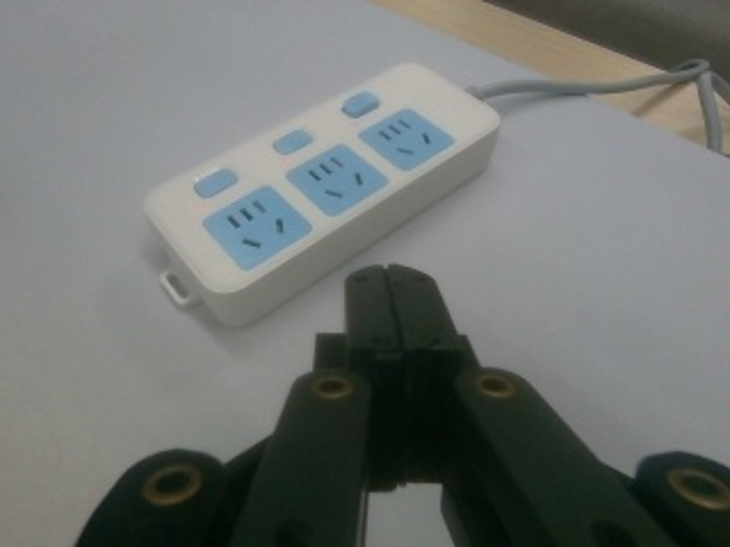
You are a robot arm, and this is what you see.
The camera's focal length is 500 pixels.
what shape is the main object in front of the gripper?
it's a long rectangular block with rounded corners.

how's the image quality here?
a bit soft and grainy, with dim lighting

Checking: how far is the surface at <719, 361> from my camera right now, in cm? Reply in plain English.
Maybe 20.7 centimeters.

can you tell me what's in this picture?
a white power strip with three blue socket panels and blue switches sits on a pale surface, with a dark gripper in front of it and a grey cable running off to the right.

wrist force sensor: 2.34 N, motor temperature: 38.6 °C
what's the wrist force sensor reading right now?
the wrist force sensor reads 2.34 N.

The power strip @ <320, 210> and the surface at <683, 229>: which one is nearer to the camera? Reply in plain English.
Should be the power strip @ <320, 210>.

